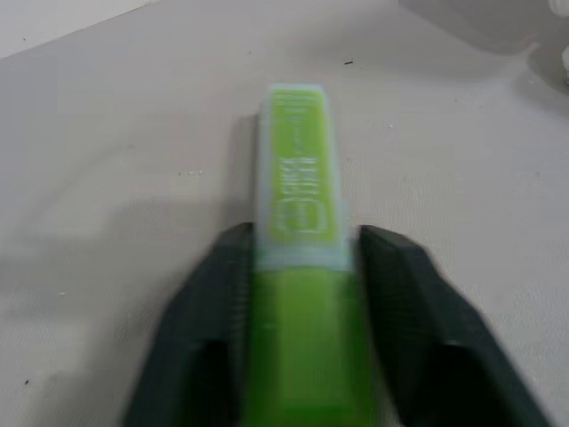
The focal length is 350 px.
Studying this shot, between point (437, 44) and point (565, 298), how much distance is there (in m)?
0.14

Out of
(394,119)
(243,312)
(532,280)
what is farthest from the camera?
(394,119)

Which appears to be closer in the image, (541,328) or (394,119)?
(541,328)

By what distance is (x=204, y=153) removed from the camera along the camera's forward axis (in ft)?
0.40

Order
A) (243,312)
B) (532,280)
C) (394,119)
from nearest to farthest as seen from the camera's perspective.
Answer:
(243,312) < (532,280) < (394,119)

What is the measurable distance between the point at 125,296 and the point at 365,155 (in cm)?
8.5

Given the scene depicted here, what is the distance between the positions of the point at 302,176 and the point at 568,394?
0.08m

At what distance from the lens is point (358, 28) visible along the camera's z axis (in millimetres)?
184

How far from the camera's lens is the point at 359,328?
0.255 ft

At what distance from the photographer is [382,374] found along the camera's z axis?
80 millimetres

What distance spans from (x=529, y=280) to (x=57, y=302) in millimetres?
129

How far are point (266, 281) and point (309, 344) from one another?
0.063 feet

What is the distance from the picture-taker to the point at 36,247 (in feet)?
0.33

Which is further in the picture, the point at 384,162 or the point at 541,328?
the point at 384,162

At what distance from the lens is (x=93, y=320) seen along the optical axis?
0.291 ft

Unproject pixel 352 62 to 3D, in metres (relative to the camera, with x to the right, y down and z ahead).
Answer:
(0.032, -0.070, 0.161)

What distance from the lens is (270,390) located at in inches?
2.75

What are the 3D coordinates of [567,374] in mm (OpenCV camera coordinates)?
(67, 38, 82)

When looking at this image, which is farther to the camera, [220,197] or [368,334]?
[220,197]

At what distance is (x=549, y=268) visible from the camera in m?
0.10

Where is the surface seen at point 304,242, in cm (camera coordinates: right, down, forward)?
(0.5, 0.7, 8.8)

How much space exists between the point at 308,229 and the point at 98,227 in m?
0.07

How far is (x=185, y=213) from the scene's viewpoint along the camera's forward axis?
0.11 metres
